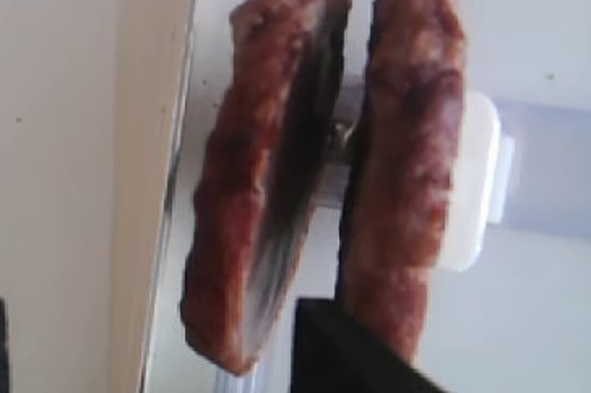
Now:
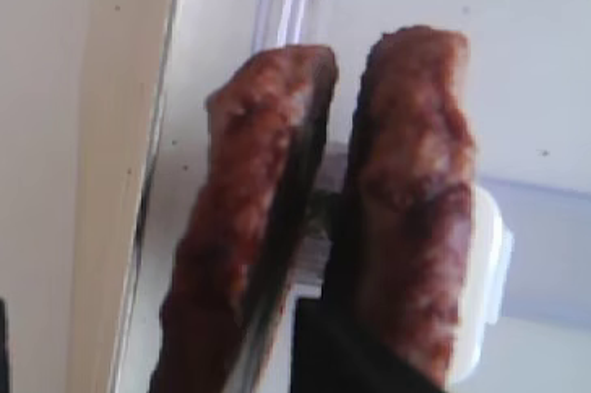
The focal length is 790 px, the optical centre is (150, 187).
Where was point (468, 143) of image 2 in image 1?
[460, 37]
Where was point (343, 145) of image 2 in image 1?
[359, 76]
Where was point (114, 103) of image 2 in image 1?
[147, 47]
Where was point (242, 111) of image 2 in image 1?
[261, 20]
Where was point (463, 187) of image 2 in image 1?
[454, 72]
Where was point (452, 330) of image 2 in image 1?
[446, 195]
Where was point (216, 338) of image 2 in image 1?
[242, 216]
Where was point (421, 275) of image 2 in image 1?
[417, 147]
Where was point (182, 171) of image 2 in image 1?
[211, 108]
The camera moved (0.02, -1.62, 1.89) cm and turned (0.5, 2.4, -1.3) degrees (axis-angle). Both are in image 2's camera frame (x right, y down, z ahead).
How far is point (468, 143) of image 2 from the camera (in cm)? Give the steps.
Same point in image 1: (460, 37)
Lens distortion: small
Without the rotation = (460, 37) rotated by (-0.5, -2.4, 1.3) degrees = (425, 53)
Parallax in y = 53 - 143 = -90 px
Pixels from centre = 53 - 187 = -134 px
Depth = (focal length × move down - pixels from centre × move ahead) / parallax = (790 × (-1.62) - (-134) × 1.89) / (-90) = (-1279.8 - (-253.26)) / (-90) = -1026.54 / (-90) = 11.4 cm
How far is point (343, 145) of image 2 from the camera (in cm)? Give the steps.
Same point in image 1: (359, 76)
Lens distortion: small
Without the rotation = (359, 76) rotated by (-0.5, -2.4, 1.3) degrees = (326, 88)
Parallax in y = 88 - 145 = -57 px
Pixels from centre = 88 - 187 = -99 px
Depth = (focal length × move down - pixels from centre × move ahead) / parallax = (790 × (-1.62) - (-99) × 1.89) / (-57) = (-1279.8 - (-187.11)) / (-57) = -1092.69 / (-57) = 19.2 cm
